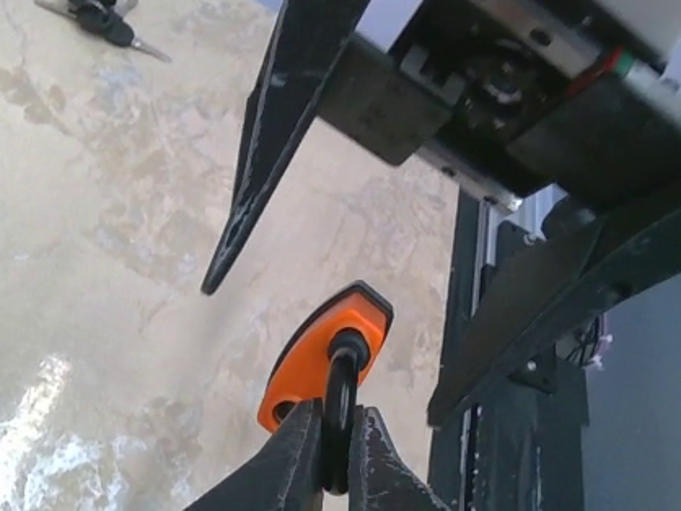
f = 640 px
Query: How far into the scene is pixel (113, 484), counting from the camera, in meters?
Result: 0.367
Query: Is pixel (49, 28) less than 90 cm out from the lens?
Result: Yes.
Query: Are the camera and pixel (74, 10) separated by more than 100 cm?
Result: No.
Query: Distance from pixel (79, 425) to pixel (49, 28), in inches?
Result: 13.8
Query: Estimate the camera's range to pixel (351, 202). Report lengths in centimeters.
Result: 61.0
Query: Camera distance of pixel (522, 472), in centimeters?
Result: 50.8
